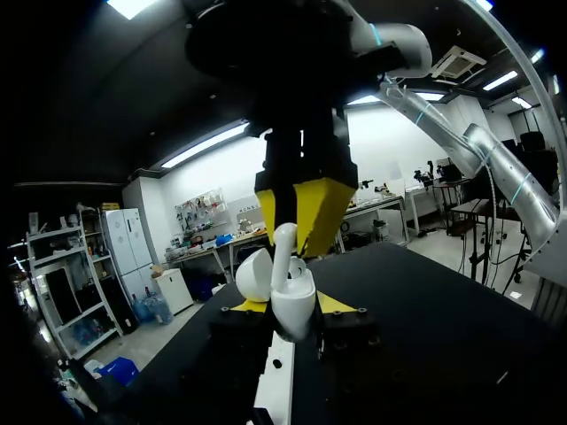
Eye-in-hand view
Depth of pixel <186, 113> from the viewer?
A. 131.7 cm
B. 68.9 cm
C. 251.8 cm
C.
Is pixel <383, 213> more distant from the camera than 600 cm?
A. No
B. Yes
A.
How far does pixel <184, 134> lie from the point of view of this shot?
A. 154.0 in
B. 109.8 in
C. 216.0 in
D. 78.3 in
B.
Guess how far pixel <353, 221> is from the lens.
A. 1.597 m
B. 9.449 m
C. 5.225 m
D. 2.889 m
D.
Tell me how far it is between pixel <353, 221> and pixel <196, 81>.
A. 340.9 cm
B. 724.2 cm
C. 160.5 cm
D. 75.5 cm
A.
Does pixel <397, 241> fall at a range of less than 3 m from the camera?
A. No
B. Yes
B.
